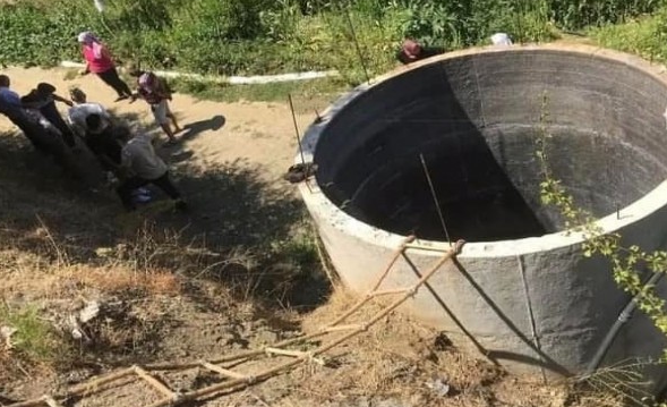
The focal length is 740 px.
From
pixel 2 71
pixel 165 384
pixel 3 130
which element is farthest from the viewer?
pixel 2 71

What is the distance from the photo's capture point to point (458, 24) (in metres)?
9.78

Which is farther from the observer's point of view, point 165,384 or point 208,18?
point 208,18

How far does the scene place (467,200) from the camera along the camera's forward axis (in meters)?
7.76

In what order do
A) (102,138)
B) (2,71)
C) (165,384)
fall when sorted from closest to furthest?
(165,384) → (102,138) → (2,71)

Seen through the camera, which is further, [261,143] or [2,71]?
[2,71]

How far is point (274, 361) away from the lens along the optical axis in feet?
16.7

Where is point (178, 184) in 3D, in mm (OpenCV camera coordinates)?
(-1760, -221, 8603)

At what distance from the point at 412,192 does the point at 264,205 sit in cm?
168

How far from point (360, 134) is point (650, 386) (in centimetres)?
315

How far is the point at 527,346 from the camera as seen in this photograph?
5.04m

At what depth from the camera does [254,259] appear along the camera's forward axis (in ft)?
23.9

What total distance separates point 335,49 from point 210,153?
2.43 m

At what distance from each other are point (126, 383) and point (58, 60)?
8.01m

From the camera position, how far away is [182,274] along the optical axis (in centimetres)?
631

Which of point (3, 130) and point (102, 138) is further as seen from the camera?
point (3, 130)

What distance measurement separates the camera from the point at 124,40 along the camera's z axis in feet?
36.8

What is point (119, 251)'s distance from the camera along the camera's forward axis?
252 inches

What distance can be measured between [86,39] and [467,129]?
4.96m

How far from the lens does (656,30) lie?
8.72 m

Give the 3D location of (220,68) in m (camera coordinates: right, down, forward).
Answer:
(-1.57, -1.88, 10.49)

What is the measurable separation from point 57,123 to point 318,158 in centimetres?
423

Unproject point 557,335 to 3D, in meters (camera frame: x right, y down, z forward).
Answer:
(1.52, 0.89, 4.96)
